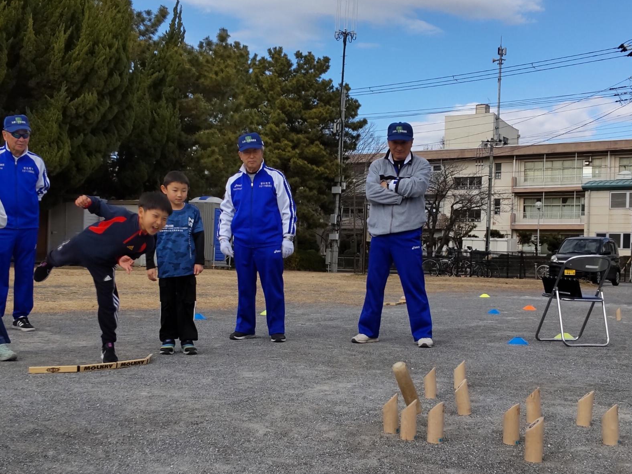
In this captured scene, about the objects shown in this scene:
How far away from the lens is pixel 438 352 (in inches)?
244

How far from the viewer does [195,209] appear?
6.17m

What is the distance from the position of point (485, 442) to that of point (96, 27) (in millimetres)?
25913

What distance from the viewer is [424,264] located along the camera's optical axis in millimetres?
29576

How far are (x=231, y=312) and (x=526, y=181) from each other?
4457 cm

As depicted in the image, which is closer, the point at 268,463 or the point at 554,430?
the point at 268,463

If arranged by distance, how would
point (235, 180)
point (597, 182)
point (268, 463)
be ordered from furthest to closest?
point (597, 182)
point (235, 180)
point (268, 463)

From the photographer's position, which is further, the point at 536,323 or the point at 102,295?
the point at 536,323

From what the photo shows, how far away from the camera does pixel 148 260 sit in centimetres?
549

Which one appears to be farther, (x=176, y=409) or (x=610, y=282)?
(x=610, y=282)

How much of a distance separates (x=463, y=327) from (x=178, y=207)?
12.7ft

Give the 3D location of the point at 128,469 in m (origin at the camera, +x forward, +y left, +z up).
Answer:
(2.83, 0.71, -0.89)

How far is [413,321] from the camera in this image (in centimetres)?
662

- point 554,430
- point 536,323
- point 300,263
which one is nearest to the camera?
point 554,430

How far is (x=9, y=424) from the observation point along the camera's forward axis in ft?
11.4

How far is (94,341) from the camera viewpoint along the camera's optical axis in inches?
256

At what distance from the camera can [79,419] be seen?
358 centimetres

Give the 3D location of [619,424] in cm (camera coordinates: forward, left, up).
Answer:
(367, -153, -95)

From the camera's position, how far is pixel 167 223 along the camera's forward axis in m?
6.04

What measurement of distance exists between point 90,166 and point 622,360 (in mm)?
22754

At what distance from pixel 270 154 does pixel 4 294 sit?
27.1m

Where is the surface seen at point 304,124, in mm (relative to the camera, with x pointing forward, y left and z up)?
(34835, 541, 5375)

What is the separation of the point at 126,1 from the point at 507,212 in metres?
30.3
